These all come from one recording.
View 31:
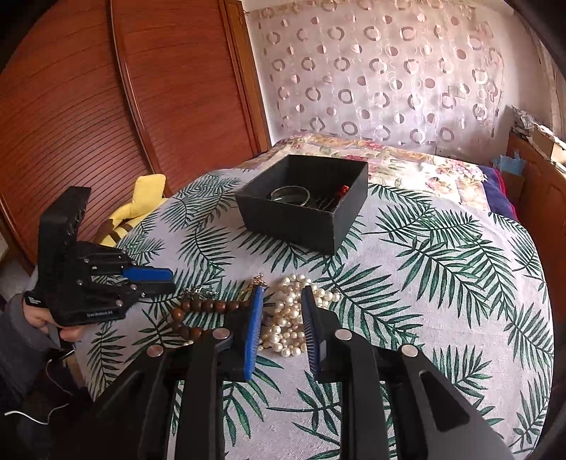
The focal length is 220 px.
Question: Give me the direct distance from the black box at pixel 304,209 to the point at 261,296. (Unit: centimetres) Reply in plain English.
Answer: Taking depth into account, the black box at pixel 304,209 and the point at 261,296 are 11.6 centimeters apart.

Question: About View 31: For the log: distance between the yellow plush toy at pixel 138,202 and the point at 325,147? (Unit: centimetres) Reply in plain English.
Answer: A string stretched from the yellow plush toy at pixel 138,202 to the point at 325,147 would measure 108.6 centimeters.

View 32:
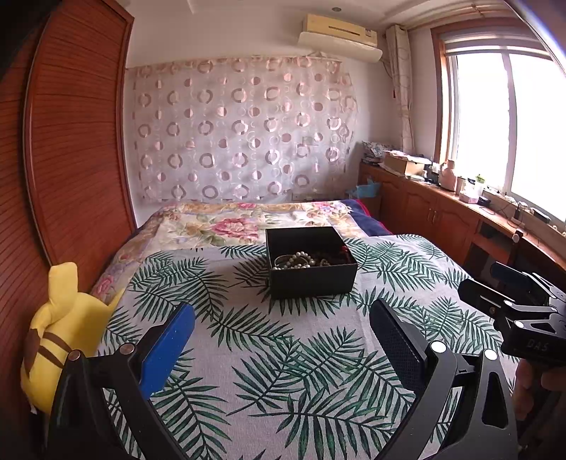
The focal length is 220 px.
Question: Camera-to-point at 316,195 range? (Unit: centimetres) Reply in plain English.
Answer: The point at 316,195 appears at a camera distance of 226.9 centimeters.

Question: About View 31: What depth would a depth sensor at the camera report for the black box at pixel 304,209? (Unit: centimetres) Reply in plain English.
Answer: The estimated depth of the black box at pixel 304,209 from the camera is 20.5 centimeters.

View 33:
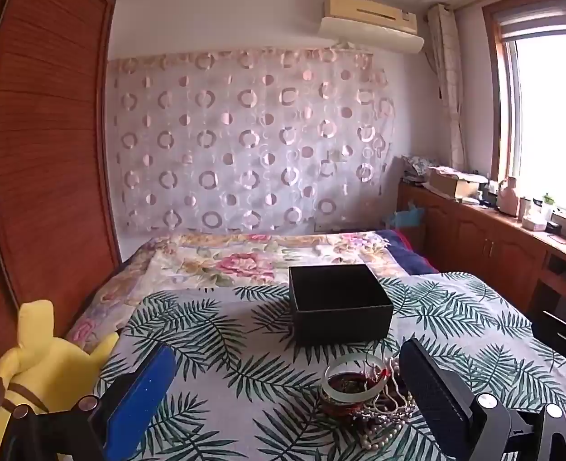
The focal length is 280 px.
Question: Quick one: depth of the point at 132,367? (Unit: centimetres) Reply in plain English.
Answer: The point at 132,367 lies at roughly 28.9 centimeters from the camera.

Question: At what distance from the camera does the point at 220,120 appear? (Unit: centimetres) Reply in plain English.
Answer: The z-distance from the camera to the point at 220,120 is 198.9 centimeters.

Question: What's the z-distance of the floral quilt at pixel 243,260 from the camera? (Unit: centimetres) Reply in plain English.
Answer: From the lens, the floral quilt at pixel 243,260 is about 129.9 centimeters away.

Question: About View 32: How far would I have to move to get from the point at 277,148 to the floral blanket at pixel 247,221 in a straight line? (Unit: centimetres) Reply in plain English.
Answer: A straight line from the point at 277,148 to the floral blanket at pixel 247,221 would be 107.3 centimeters long.

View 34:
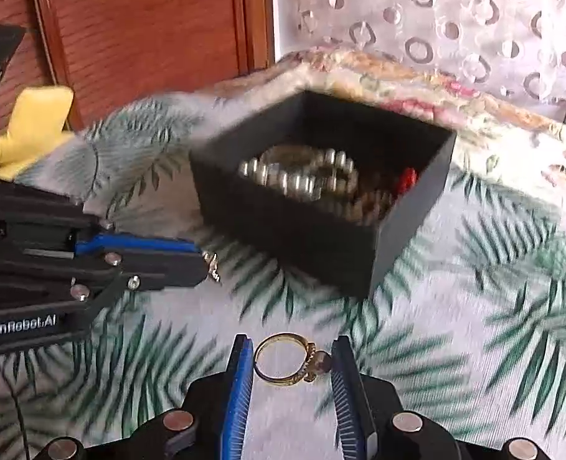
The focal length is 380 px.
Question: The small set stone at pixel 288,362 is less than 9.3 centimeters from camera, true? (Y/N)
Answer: N.

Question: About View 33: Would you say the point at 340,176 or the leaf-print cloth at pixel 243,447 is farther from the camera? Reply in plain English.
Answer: Of the pair the point at 340,176 and the leaf-print cloth at pixel 243,447, the one farther out is the point at 340,176.

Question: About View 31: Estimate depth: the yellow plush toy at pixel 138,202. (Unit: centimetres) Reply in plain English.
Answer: As far as I can tell, the yellow plush toy at pixel 138,202 is 57.7 centimeters from the camera.

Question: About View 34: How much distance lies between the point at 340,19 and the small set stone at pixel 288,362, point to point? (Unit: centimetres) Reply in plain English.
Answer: The Euclidean distance from the point at 340,19 to the small set stone at pixel 288,362 measures 219.0 centimeters.

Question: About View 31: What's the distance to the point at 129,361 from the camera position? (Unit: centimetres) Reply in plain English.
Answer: The image puts the point at 129,361 at a depth of 16.2 centimeters.

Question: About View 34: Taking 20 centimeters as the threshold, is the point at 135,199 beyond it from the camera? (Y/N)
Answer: Y.

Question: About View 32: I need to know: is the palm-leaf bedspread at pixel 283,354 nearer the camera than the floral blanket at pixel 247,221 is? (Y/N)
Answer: Y.

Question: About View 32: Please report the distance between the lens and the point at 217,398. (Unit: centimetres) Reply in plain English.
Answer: The distance from the camera to the point at 217,398 is 17.5 centimeters.

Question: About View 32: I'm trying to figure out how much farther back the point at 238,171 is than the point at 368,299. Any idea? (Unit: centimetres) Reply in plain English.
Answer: Taking the point at 368,299 as the reference, the point at 238,171 is farther away by 171.1 centimeters.

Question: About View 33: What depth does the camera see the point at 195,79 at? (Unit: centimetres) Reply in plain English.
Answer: The point at 195,79 has a depth from the camera of 186.2 centimeters.

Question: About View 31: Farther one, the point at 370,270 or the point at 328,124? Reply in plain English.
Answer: In terms of distance to the camera, between the point at 370,270 and the point at 328,124 the larger belongs to the point at 328,124.

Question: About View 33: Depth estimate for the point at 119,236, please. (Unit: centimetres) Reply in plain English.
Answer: Seen from the camera, the point at 119,236 lies at a depth of 211.1 centimeters.

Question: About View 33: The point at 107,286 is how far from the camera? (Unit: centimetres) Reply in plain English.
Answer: The camera depth at the point at 107,286 is 93.3 centimeters.

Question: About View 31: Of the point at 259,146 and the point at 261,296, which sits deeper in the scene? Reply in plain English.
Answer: Out of the point at 259,146 and the point at 261,296, the one further from the camera is the point at 259,146.

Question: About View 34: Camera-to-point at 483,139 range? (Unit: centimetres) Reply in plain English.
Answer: The camera is separated from the point at 483,139 by 93.2 centimeters.

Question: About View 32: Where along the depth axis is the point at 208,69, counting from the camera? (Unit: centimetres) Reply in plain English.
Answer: Along the camera's viewing axis, the point at 208,69 is 148.4 centimeters out.

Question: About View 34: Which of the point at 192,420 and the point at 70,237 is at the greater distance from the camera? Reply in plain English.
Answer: Between the point at 70,237 and the point at 192,420, the one that lies farther from the camera is the point at 70,237.

